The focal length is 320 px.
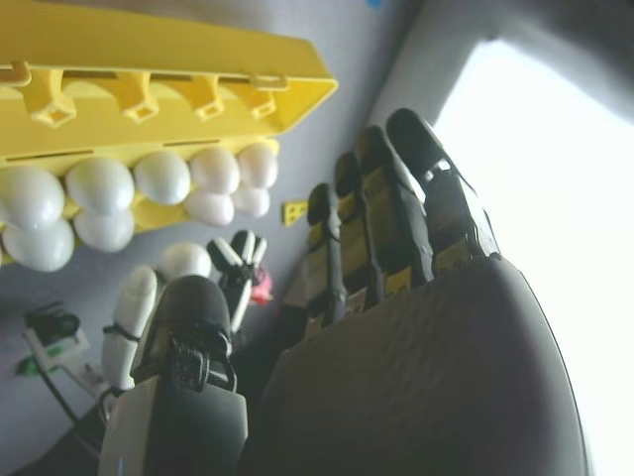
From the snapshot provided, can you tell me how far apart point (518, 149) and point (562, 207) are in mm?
74

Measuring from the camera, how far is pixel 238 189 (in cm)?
33.0

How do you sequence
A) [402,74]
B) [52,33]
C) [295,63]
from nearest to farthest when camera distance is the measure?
[52,33]
[295,63]
[402,74]

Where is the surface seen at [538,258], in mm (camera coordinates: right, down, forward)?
(227, 6, 371)

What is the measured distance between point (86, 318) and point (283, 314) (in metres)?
0.527

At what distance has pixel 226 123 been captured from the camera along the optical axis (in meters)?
0.282

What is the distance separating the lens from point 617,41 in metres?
0.244

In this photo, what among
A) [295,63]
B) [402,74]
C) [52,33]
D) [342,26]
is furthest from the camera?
[402,74]

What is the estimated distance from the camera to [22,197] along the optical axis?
19.9cm

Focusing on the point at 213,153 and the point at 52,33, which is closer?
the point at 52,33

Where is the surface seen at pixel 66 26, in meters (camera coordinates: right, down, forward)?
(-0.128, -0.107, 0.148)

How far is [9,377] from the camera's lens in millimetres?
388

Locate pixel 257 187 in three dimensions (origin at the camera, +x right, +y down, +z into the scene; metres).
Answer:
(-0.082, -0.065, 0.327)

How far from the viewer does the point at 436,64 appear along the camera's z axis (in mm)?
369

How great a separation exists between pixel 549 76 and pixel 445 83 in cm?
11.2

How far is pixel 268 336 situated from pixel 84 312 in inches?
22.88

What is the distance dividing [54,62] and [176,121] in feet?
0.390

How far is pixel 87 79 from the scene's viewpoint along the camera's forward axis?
0.205 m

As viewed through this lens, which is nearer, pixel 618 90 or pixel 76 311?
pixel 618 90

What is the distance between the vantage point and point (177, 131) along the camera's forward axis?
256 millimetres

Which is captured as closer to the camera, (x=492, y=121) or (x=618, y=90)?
(x=618, y=90)

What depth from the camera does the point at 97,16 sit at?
15.9cm

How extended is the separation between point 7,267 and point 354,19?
0.400m
